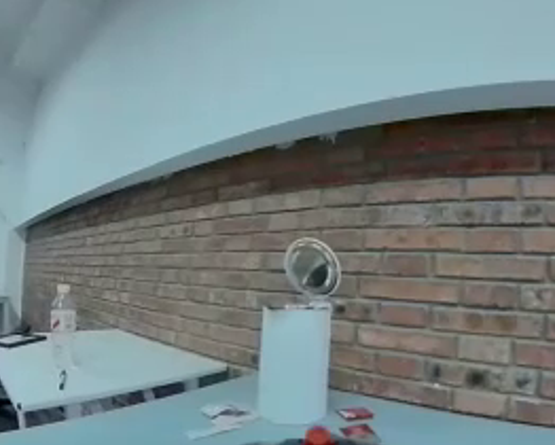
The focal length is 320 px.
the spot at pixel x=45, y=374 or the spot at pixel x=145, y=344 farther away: the spot at pixel x=145, y=344
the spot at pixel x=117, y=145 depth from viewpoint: 54.3 inches
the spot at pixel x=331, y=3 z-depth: 31.0 inches
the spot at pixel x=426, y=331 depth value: 23.5 inches
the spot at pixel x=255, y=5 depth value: 38.5 inches
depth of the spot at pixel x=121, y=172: 51.2 inches
